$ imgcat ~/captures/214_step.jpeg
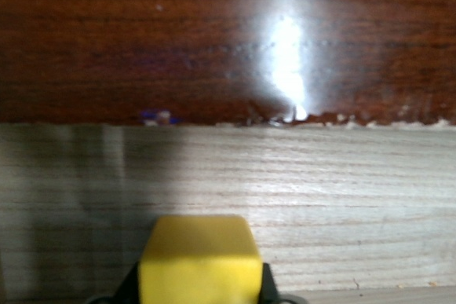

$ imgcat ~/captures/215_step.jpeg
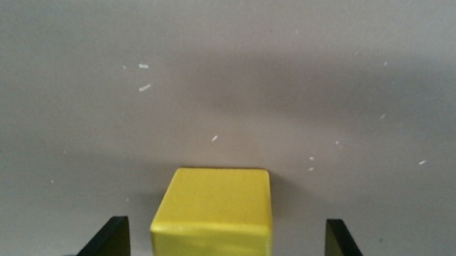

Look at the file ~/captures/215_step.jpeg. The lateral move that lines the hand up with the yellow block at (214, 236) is 0.5 centimeters left.
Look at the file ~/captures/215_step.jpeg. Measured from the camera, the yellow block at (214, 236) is 13.8 centimeters away.
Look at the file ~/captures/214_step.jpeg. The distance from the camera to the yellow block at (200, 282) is 12.5 centimeters.
